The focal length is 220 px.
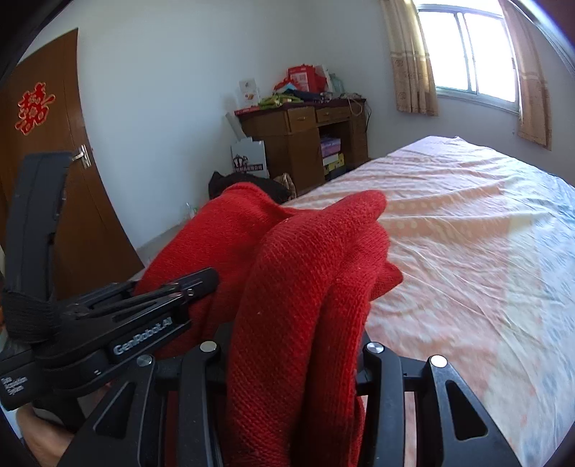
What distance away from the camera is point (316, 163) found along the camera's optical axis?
5.306 ft

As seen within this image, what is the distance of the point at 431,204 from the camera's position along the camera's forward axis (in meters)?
0.297

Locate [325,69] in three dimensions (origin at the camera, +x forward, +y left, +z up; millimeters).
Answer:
(1635, -348, 1734)

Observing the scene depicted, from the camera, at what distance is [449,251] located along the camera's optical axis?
229 mm

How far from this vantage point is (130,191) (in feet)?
4.088

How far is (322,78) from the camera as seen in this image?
5.515 ft

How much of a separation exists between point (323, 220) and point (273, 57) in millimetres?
2265

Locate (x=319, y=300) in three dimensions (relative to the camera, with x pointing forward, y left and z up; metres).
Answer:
(0.074, -0.010, -0.019)

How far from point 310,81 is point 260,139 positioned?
0.803 metres

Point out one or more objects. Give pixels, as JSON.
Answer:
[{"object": "brown door", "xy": [57, 129]}]

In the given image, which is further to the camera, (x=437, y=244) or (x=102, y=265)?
(x=102, y=265)

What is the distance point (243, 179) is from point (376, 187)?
1287mm

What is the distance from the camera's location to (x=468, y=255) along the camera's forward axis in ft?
0.714

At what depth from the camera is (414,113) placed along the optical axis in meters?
1.507

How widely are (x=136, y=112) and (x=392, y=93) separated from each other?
2.146 metres

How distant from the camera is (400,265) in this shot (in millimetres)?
224

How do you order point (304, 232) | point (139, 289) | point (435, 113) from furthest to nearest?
point (435, 113), point (139, 289), point (304, 232)

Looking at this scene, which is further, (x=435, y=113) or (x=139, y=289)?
(x=435, y=113)
